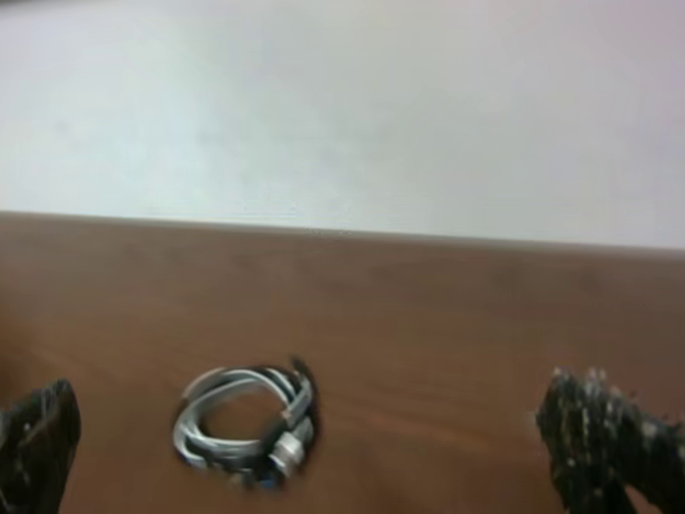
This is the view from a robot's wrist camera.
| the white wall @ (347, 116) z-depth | 61 cm |
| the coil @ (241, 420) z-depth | 38 cm |
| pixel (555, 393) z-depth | 10 cm |
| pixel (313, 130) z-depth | 63 cm |
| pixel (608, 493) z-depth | 9 cm |
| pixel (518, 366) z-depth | 42 cm |
